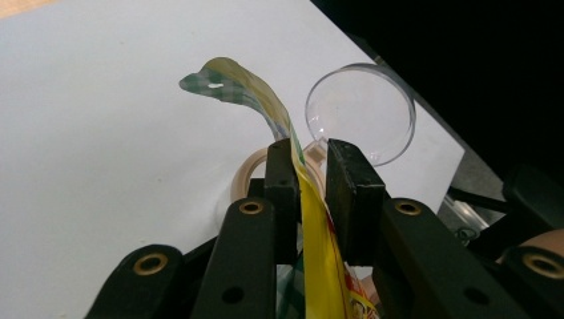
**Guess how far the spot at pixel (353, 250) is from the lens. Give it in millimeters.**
83 millimeters

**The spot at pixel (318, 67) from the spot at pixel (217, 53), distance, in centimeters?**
14.8 centimeters

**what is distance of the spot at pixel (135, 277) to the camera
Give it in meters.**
0.056 meters

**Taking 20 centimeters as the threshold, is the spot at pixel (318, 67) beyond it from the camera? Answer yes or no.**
yes

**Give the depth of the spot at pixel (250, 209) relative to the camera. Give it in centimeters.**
7.6 centimeters

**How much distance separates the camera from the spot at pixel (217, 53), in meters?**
0.365 meters

